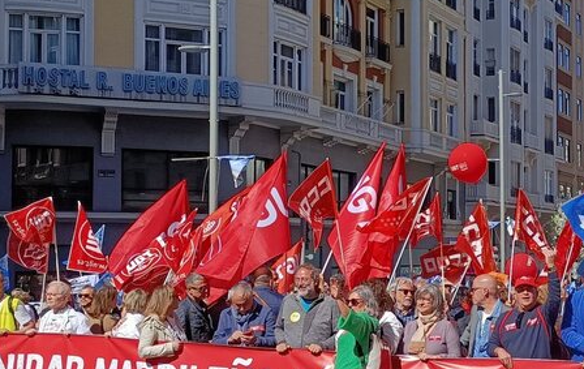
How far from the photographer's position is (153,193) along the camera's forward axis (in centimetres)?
3094

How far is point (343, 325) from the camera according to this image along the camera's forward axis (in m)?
8.58

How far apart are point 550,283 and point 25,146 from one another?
2331 cm

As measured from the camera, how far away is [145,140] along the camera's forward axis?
30951 mm

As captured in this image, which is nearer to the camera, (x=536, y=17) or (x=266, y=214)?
(x=266, y=214)

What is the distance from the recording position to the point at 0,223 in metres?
30.5

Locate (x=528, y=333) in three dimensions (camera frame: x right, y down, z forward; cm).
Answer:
(192, 121, 904)

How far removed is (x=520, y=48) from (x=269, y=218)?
146 ft

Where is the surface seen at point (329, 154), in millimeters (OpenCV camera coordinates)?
(1201, -954, 36314)

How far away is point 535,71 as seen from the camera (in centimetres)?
5752

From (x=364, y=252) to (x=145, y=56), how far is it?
1945 cm

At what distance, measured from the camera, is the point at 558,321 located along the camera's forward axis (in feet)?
30.5

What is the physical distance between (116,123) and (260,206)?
18.6 metres

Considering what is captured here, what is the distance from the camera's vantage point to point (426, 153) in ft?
139

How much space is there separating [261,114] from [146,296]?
21.5 metres

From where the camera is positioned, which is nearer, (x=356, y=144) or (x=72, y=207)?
(x=72, y=207)

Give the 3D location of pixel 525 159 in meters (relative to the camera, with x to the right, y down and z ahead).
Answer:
(11.70, -1.26, 55.91)

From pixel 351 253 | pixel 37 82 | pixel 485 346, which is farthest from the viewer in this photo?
pixel 37 82

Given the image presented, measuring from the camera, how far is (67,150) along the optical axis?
30683mm

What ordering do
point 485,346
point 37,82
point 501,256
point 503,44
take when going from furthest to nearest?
point 503,44, point 501,256, point 37,82, point 485,346

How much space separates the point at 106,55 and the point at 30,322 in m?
20.2

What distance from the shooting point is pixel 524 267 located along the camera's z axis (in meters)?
17.4

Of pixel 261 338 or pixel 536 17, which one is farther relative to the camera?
pixel 536 17
